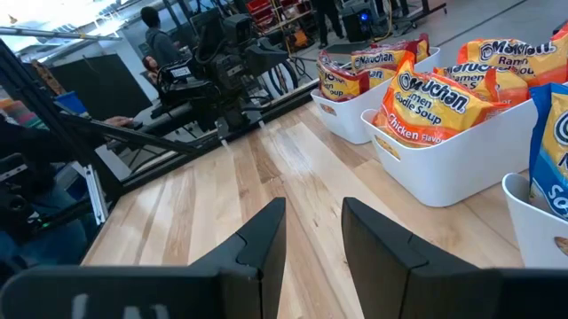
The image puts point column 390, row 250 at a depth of 3 inches.
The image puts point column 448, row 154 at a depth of 10 inches.
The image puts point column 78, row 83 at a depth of 133 inches.
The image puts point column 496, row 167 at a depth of 11 inches.
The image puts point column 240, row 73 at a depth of 23 inches.
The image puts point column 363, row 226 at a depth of 3 inches.
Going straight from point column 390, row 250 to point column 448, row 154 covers 9 inches.
